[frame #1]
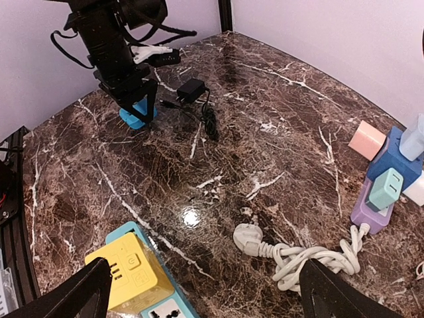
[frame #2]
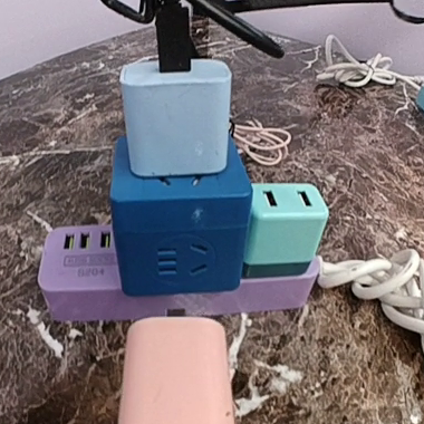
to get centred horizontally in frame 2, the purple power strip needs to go right.
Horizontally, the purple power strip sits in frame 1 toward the right.
